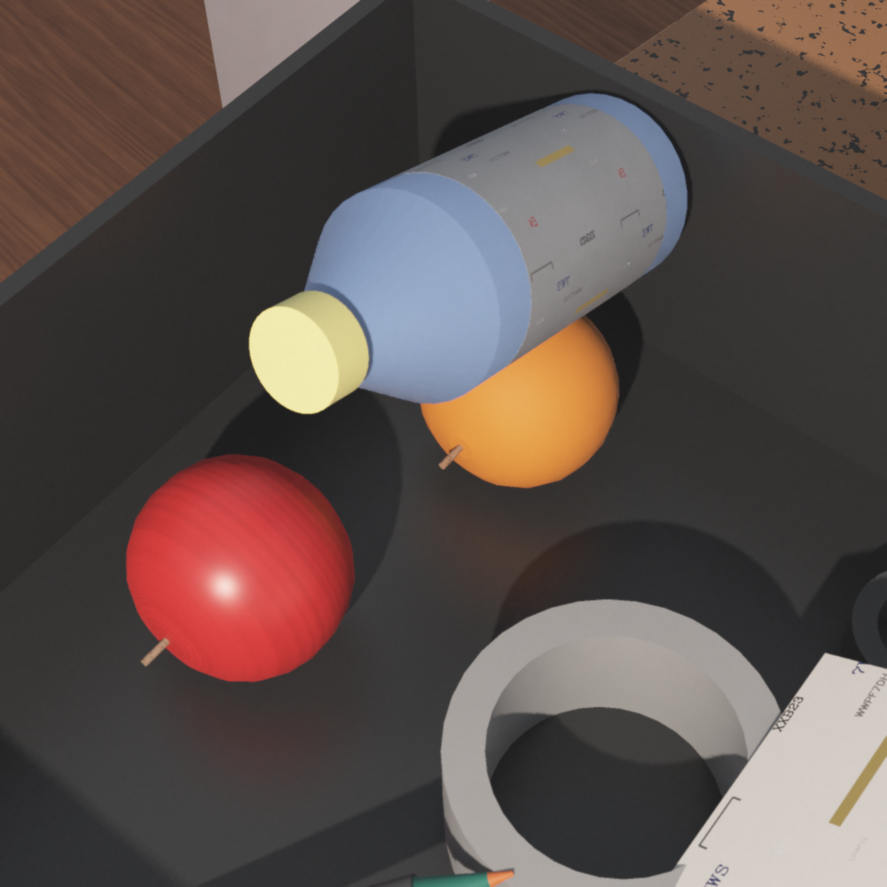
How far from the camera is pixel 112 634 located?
533 millimetres

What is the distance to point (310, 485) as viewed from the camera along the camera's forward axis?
0.500m

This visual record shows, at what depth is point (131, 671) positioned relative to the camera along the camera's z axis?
0.525 metres

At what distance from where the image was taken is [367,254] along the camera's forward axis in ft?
1.389

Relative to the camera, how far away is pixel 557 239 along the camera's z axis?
0.453 metres

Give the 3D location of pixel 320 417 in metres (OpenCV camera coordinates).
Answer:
(-0.046, -0.010, 0.586)

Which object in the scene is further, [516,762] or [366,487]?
[366,487]

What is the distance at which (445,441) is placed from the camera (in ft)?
1.768

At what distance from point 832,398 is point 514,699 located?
0.545ft

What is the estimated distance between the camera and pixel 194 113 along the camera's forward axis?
2014 millimetres

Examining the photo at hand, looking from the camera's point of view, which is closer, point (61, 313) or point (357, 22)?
point (61, 313)

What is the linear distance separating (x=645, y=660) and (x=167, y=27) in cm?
179.9

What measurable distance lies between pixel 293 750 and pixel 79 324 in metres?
0.154

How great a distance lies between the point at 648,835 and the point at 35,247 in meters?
1.542

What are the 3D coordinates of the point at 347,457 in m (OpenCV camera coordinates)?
(-0.035, 0.005, 0.575)

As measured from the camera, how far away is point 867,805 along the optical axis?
414 millimetres

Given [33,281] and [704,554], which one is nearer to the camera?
[33,281]
